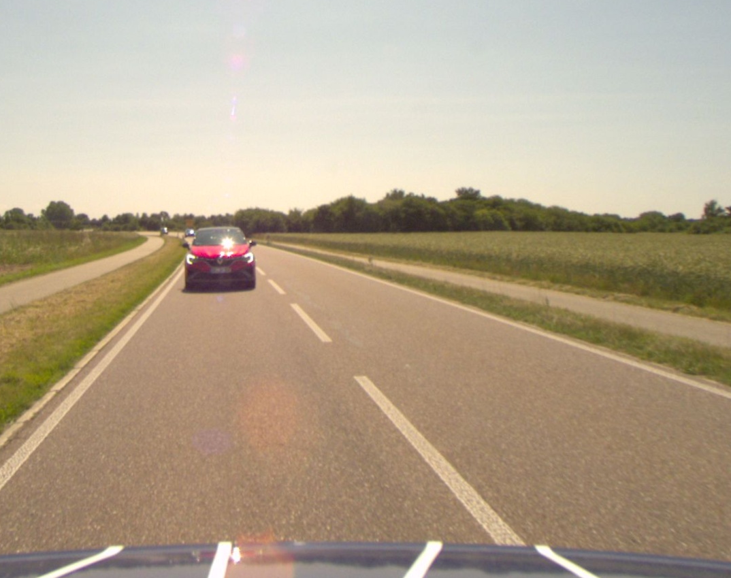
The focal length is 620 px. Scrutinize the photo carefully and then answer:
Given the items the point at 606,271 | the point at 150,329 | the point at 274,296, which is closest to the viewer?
the point at 150,329

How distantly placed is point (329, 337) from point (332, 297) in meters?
5.06

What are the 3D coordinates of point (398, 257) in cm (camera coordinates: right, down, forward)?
(152, -207, 4001)

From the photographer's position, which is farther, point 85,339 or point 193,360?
point 85,339

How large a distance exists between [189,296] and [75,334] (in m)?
5.66

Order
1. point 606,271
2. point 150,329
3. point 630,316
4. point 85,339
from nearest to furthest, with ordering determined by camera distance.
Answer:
point 85,339 < point 150,329 < point 630,316 < point 606,271

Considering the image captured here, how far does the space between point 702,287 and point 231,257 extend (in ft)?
38.3

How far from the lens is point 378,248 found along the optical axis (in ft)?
147

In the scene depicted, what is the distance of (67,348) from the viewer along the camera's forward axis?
26.6 feet

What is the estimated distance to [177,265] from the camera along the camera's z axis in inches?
1026

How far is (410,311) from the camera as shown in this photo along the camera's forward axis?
1208 cm

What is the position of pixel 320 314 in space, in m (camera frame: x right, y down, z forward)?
(-0.96, 0.46, 11.64)

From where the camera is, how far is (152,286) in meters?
16.6

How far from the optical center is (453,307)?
12.9m

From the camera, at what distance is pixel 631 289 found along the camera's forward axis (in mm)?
19414

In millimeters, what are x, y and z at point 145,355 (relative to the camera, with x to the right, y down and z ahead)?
(-3036, 912, 8094)

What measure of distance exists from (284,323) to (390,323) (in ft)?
5.79

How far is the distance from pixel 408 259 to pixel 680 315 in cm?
2230

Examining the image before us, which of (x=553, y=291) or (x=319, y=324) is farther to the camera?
(x=553, y=291)

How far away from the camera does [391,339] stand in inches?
367

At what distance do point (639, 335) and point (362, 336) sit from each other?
18.6 ft

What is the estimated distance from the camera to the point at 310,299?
14.2 meters
